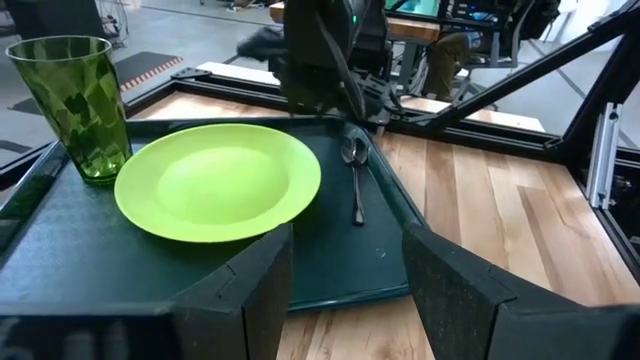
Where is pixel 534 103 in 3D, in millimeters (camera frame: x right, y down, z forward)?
(1831, -681, 2765)

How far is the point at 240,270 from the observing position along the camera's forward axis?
0.070 meters

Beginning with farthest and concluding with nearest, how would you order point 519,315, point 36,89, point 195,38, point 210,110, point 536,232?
point 195,38, point 210,110, point 536,232, point 36,89, point 519,315

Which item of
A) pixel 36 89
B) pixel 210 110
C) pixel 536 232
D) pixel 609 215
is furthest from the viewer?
pixel 210 110

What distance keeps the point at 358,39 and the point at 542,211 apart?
354mm

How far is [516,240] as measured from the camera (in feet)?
1.256

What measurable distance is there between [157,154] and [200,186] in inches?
2.97

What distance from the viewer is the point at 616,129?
0.462 m

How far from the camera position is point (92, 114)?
0.344 m

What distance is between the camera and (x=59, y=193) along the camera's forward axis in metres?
0.389

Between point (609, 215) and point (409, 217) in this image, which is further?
point (609, 215)

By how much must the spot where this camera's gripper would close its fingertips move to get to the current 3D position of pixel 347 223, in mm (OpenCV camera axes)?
(20, 29, 274)

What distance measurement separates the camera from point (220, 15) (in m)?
4.737

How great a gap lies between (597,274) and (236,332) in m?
0.440

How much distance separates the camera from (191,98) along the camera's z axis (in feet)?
2.059

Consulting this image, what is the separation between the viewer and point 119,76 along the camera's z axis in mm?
2822

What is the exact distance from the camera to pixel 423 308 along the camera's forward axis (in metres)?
0.090

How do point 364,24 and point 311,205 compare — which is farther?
point 364,24

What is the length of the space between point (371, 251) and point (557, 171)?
37.3cm

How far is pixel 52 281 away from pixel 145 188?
0.127 m

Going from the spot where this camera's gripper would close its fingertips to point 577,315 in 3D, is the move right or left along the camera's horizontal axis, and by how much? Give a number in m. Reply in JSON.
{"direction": "right", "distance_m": 0.025}

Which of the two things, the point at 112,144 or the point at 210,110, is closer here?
the point at 112,144

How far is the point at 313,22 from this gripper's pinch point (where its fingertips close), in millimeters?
218

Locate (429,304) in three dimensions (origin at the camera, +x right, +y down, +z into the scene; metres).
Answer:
(0.029, 0.033, 0.086)

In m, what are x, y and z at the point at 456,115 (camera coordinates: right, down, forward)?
(0.224, -0.112, 0.537)

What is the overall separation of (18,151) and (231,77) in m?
2.017

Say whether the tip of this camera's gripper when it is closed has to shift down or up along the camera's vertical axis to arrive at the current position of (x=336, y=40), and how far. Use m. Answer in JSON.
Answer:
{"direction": "up", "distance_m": 0.140}
